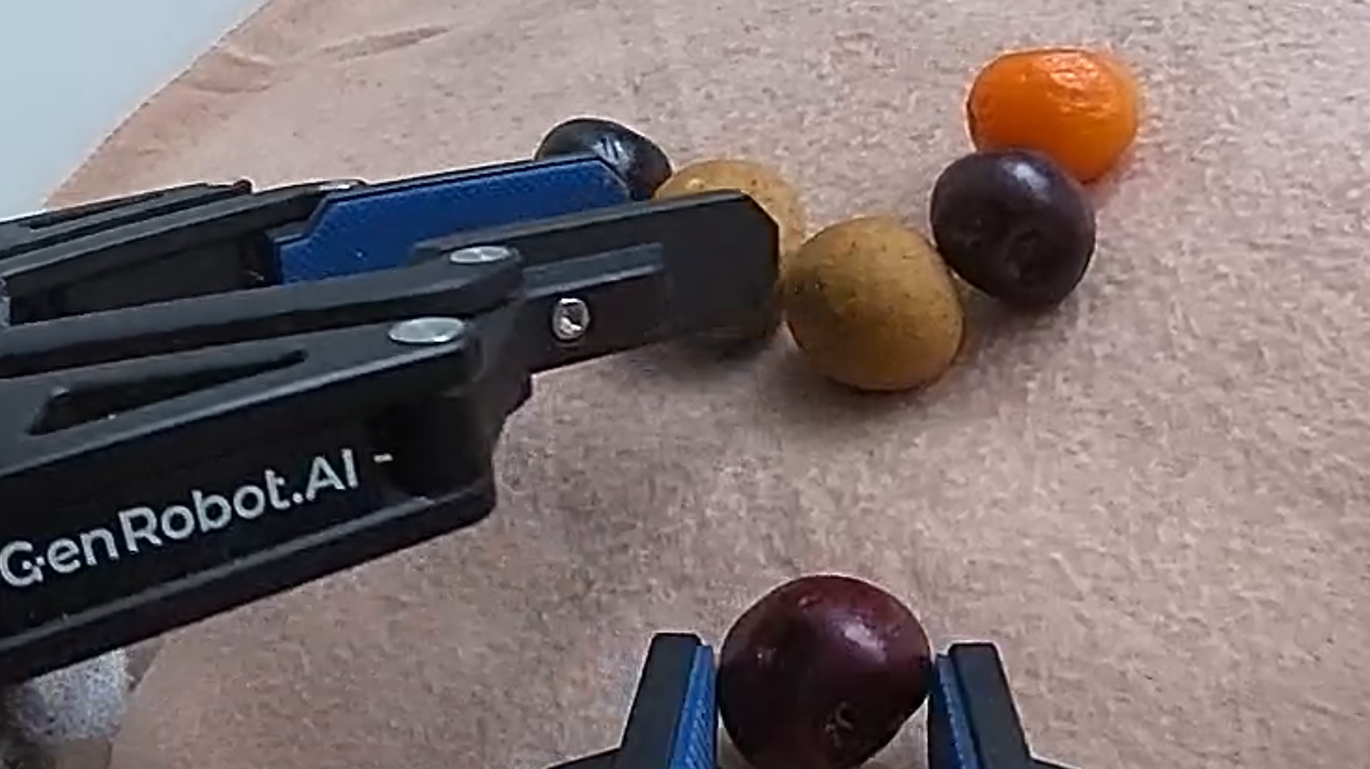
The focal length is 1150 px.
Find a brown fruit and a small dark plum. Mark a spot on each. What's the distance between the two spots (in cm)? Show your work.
Brown fruit: pixel (868, 295), depth ≈ 16.2 cm
Small dark plum: pixel (825, 667), depth ≈ 11.7 cm
Gap across the image ≈ 4.2 cm
Depth gap = 16.2 - 11.7 = 4.5 cm
Straight-line distance = √(gap across the image² + depth gap²) = √(4.2² + 4.5²) = 6.2 cm
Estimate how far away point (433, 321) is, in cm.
10.2
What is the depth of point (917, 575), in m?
0.15
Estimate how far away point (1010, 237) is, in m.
0.16
